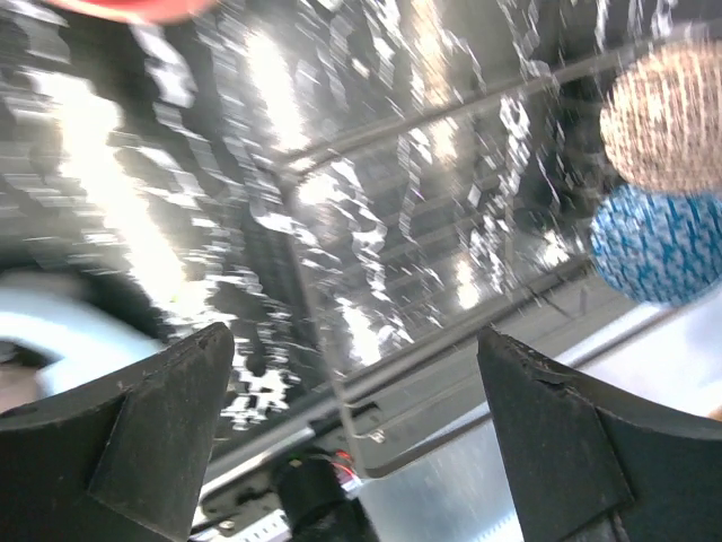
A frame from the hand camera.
### Tell me by how much the spot at <593, 176> is farther from the camera than the spot at <386, 235>. I need it in millimeters. Digits only.
75

### what is distance of the spot at <551, 303> to the camera
I need it in millimeters. Digits only.
516

### How far is the spot at <704, 311> from me, looking through this camera (millimeters)? Digits only.
699

### Of the two, the spot at <62, 46> and the spot at <581, 454>, which one is farther back?
spot at <62, 46>

### From where this photo was taken, how far away is the spot at <654, 375> (millimeters)? Digits only.
728

